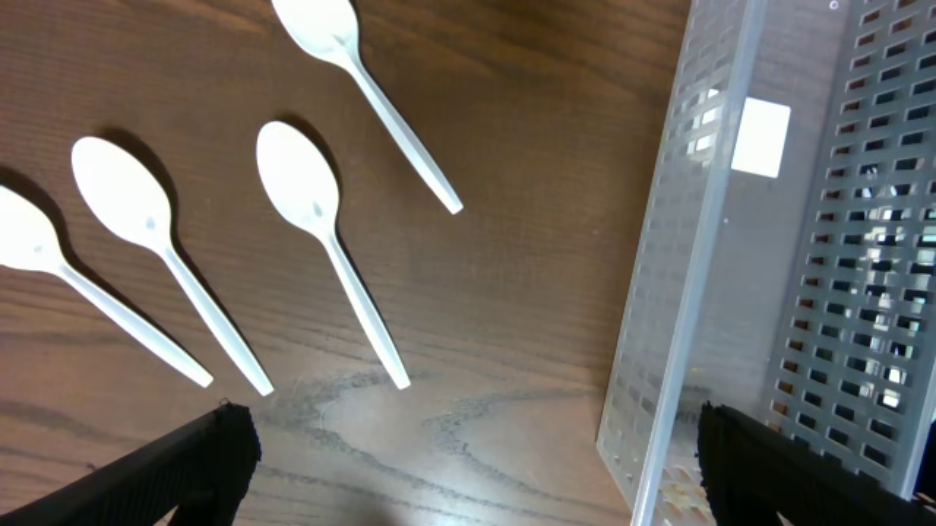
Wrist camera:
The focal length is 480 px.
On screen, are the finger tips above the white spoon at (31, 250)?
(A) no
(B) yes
(A) no
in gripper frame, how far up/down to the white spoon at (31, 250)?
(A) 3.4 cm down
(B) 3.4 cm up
(A) 3.4 cm down
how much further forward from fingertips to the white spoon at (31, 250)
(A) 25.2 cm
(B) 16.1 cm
(B) 16.1 cm
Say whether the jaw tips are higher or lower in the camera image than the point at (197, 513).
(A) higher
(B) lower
(A) higher
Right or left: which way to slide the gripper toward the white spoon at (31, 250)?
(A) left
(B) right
(A) left
